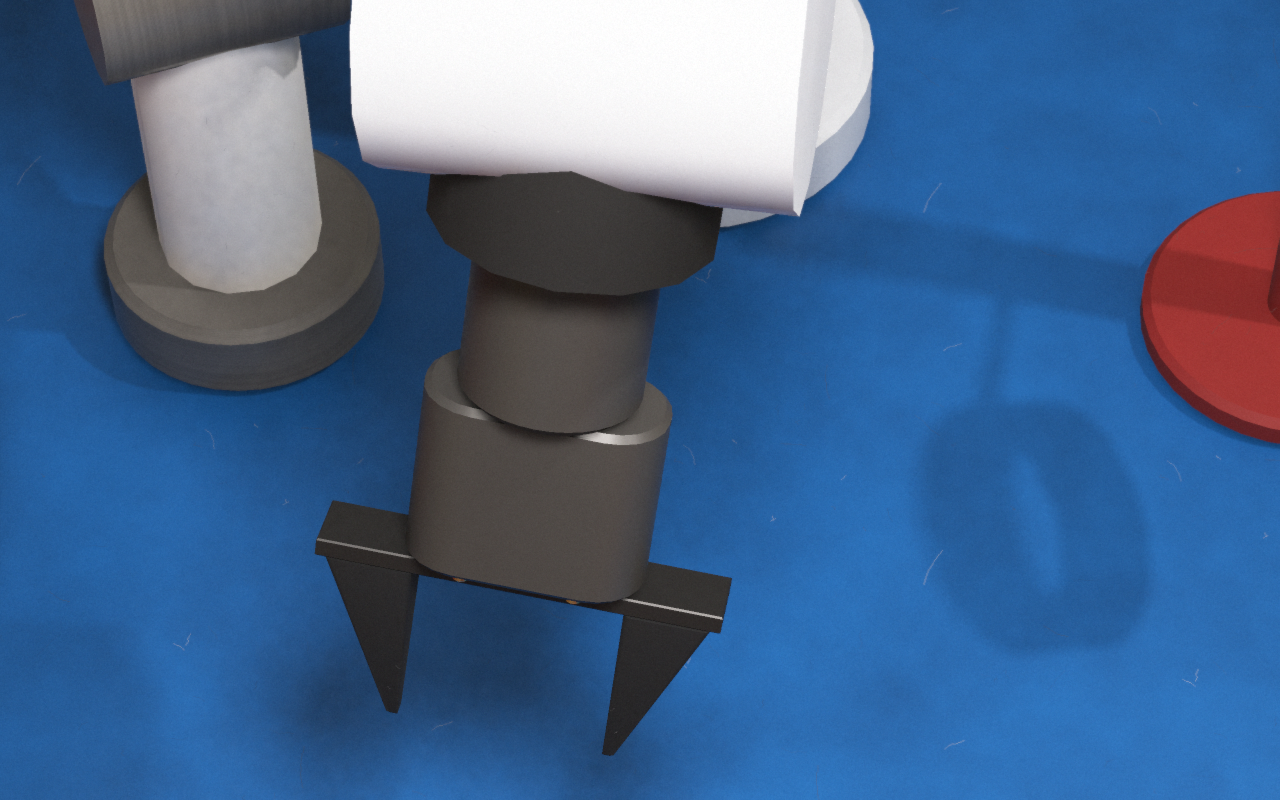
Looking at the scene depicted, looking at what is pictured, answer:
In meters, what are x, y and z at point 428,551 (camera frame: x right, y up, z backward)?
(-0.062, -0.044, -1.031)

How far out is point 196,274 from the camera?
131.1 centimetres

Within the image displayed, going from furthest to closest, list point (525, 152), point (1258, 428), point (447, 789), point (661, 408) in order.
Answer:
point (1258, 428) → point (447, 789) → point (661, 408) → point (525, 152)

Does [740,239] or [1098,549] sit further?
[740,239]

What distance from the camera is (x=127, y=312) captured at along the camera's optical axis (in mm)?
1320

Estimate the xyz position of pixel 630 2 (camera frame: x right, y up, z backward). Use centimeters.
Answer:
(-0.2, 10.1, -89.8)

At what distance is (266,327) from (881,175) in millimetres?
259

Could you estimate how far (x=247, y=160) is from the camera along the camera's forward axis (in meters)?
1.260

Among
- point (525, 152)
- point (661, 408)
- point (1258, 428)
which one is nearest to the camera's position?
point (525, 152)

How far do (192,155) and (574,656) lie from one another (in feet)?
0.738

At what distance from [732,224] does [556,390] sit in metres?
0.397

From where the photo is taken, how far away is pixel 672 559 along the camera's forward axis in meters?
1.279

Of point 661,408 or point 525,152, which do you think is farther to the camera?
point 661,408

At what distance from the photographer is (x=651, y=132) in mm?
913

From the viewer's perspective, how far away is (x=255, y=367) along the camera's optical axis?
1.315 m

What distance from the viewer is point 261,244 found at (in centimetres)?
129.6

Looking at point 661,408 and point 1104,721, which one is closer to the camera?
point 661,408

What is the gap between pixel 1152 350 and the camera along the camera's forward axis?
1.327 metres

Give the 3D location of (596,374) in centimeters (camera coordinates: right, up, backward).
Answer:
(-1.2, 0.7, -98.6)

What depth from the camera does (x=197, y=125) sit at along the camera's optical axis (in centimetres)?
124.3

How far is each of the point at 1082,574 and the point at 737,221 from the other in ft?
0.676

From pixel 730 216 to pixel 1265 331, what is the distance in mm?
210

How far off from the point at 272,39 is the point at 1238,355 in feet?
1.250
